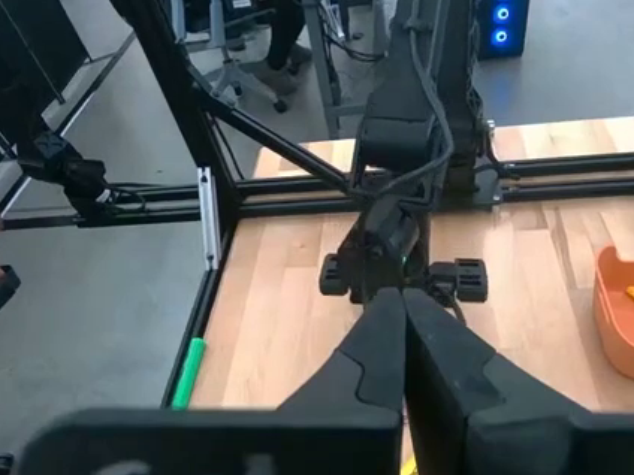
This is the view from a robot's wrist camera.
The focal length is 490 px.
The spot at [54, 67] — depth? 2.92 m.
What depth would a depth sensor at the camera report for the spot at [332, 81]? 2.00 m.
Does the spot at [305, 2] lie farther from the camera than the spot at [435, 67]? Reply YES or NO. YES.
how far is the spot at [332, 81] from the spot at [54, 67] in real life 1.89 m.
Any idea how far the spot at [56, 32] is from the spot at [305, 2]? 1.95 m.
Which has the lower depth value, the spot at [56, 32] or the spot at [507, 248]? The spot at [507, 248].
